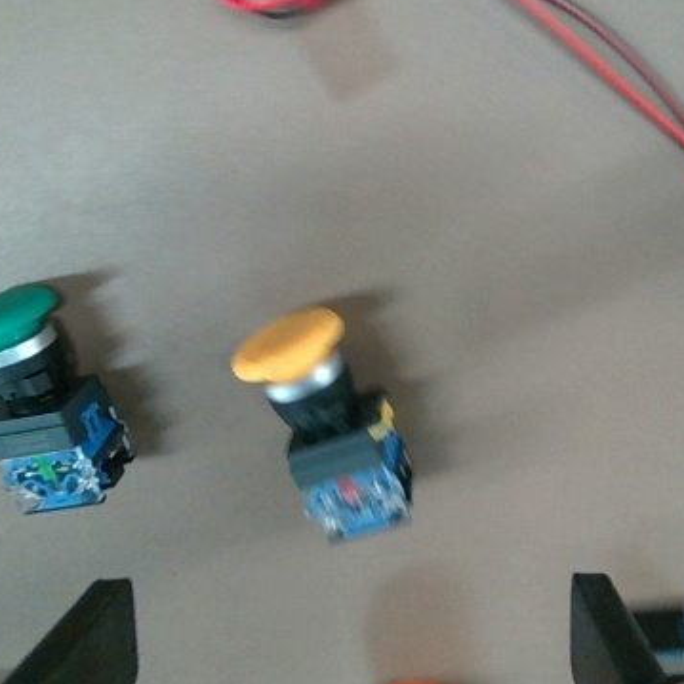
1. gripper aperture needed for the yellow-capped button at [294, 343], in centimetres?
Best guess: 3.9 centimetres.
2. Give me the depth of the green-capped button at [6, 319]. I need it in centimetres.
About 24.7 centimetres.
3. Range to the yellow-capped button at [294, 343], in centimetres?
Estimated at 24.3 centimetres.
